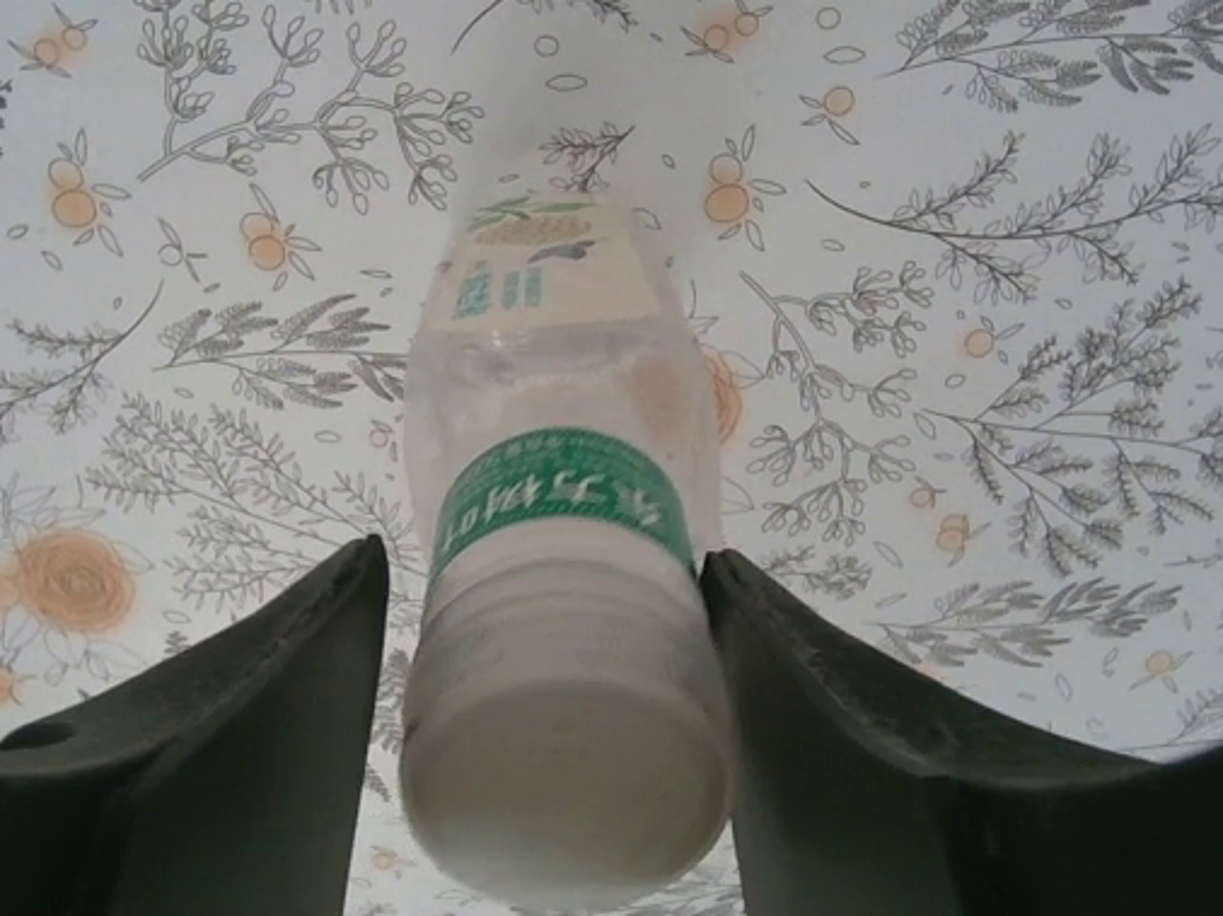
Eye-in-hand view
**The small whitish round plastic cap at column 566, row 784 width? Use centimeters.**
Looks like 3.8 centimeters.

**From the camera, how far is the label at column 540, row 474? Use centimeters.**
Somewhere near 13.9 centimeters.

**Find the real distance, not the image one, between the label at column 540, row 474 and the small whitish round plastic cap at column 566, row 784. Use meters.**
Just about 0.045 meters.

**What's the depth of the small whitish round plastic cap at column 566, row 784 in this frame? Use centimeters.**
Close to 11.0 centimeters.

